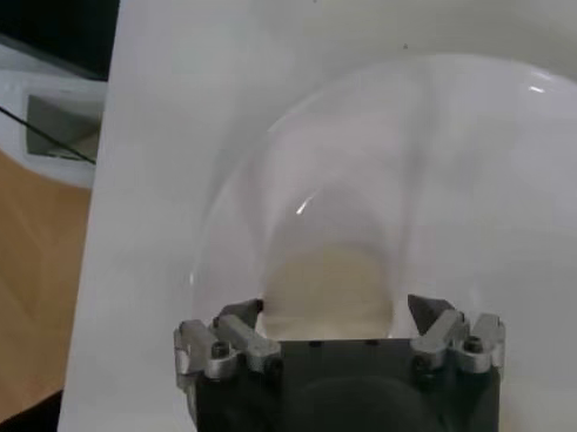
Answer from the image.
Report the depth value at the point at 485,44. Measure in inches. -> Approx. 9.8 inches
So how far away from us is the point at 346,95 in this picture? Measure in inches. -> Approx. 9.2 inches
Tell me the distance from the viewpoint to the point at 209,87. Measure in inches. -> Approx. 10.8 inches
